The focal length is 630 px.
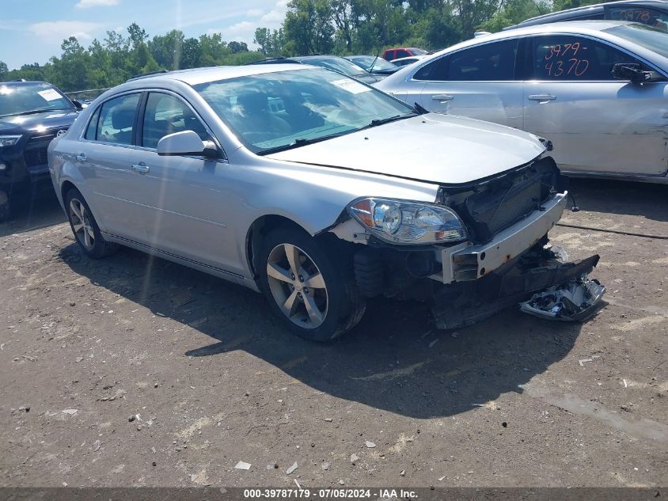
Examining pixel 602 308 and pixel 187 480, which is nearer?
pixel 187 480

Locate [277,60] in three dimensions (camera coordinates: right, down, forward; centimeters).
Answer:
(-85, -285, 948)

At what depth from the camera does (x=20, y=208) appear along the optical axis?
928 cm

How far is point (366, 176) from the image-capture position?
3615 millimetres

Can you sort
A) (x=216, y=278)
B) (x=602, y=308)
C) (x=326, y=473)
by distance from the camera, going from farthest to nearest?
(x=216, y=278)
(x=602, y=308)
(x=326, y=473)

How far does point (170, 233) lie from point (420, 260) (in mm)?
2283

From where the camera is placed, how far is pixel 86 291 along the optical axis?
5685mm

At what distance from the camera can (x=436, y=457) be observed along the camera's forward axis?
292cm

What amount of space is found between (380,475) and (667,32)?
625 centimetres

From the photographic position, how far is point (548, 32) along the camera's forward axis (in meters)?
6.41

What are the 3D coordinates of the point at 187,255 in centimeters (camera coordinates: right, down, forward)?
(-112, 4, 486)

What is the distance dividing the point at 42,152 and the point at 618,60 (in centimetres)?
738

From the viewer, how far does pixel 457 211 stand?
11.5 feet

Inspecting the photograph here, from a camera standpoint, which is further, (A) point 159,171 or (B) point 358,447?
(A) point 159,171

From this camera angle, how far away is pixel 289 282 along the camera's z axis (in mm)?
4070

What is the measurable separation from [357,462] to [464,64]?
5312 mm

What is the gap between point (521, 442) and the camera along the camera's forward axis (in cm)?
295

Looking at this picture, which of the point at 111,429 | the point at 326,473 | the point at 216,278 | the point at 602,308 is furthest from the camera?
the point at 216,278

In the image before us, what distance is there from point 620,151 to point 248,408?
435 centimetres

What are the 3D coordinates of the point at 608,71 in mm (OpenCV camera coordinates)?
(2625, -1712, 6045)

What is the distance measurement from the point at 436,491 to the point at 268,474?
0.78 m

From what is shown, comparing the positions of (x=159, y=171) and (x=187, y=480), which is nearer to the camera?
(x=187, y=480)

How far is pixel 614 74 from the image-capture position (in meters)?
5.86
